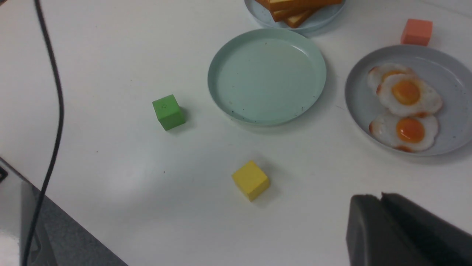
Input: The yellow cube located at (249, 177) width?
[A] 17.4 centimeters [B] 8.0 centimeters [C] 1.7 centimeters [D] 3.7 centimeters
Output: D
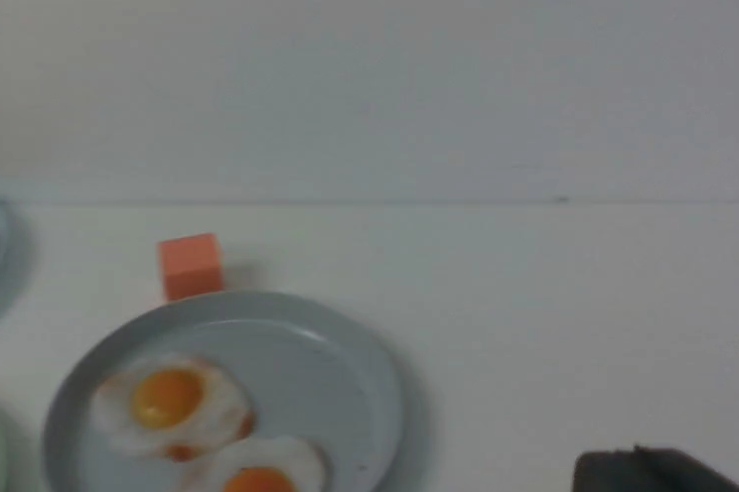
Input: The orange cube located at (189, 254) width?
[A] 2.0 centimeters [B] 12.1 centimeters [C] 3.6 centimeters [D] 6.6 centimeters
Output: C
